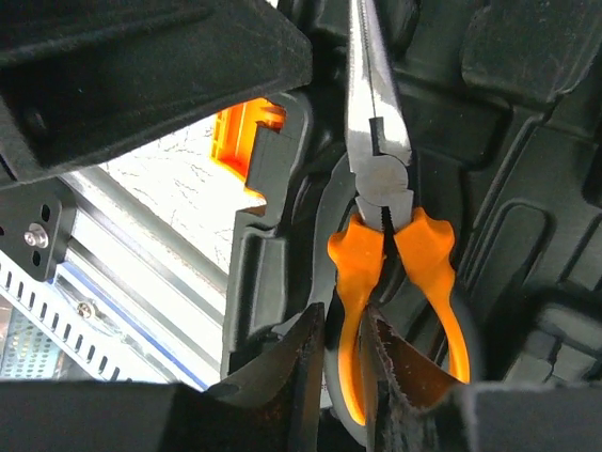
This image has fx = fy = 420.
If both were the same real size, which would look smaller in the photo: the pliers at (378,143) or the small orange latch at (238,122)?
The small orange latch.
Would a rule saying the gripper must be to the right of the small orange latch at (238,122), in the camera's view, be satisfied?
Yes.
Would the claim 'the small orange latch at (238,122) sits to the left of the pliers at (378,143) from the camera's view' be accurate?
Yes.
